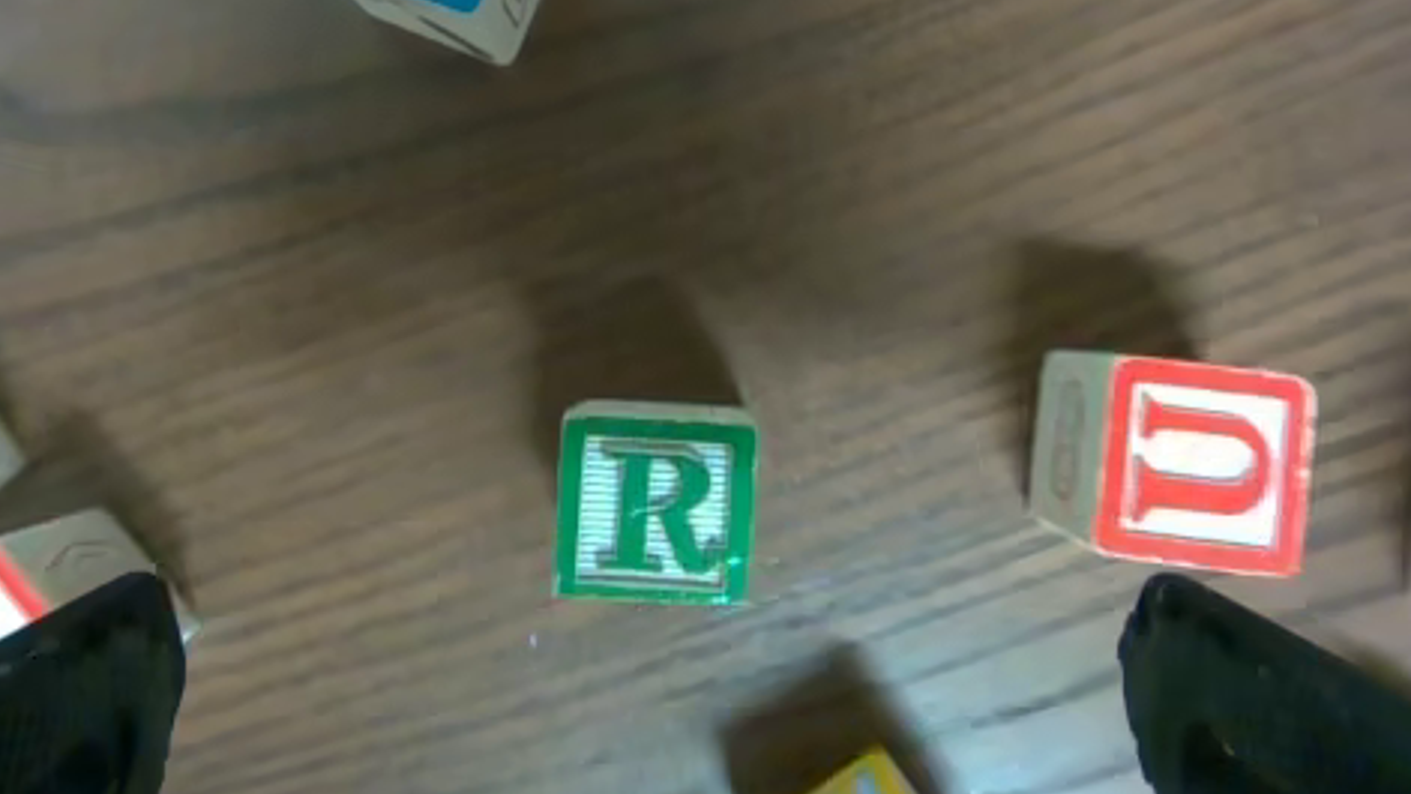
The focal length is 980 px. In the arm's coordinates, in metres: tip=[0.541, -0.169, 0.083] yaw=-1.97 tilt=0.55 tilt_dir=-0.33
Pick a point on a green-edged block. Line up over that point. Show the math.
Green-edged block: pixel (657, 456)
Spot straight below the gripper: (649, 542)
Gap right in the picture ≈ 0.001 m
Gap up in the picture ≈ 0.012 m
Picture right, in the arm's axes = (cos(yaw), sin(yaw)) = (cos(-1.97), sin(-1.97)) = (-0.389, -0.921)
Picture up, in the arm's axes = (-sin(yaw), cos(yaw)) = (0.921, -0.389)
Move = gap right · picture right + gap up · picture up = 0.001 · (-0.389, -0.921) + 0.012 · (0.921, -0.389) = (0.011, -0.006) m
Goal = tip + move = (0.541, -0.169) + (0.011, -0.006) = (0.552, -0.175) m
Distance to move = √(0.011² + (-0.006)²) = 0.013 m
Already lined up (within 0.02 m)? 0.013 < 0.02, so yes
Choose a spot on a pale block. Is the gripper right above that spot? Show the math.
Pale block: pixel (40, 567)
Spot straight below the gripper: (649, 542)
Gap right in the picture ≈ -0.100 m
Gap up in the picture ≈ -0.008 m
Picture right, in the arm's axes = (cos(yaw), sin(yaw)) = (cos(-1.97), sin(-1.97)) = (-0.389, -0.921)
Picture up, in the arm's axes = (-sin(yaw), cos(yaw)) = (0.921, -0.389)
Move = gap right · picture right + gap up · picture up = -0.100 · (-0.389, -0.921) + (-0.008) · (0.921, -0.389) = (0.032, 0.095) m
Goal = tip + move = (0.541, -0.169) + (0.032, 0.095) = (0.573, -0.074) m
Distance to move = √(0.032² + 0.095²) = 0.100 m
Lined up (within 0.02 m)? 0.100 ≥ 0.02, so no
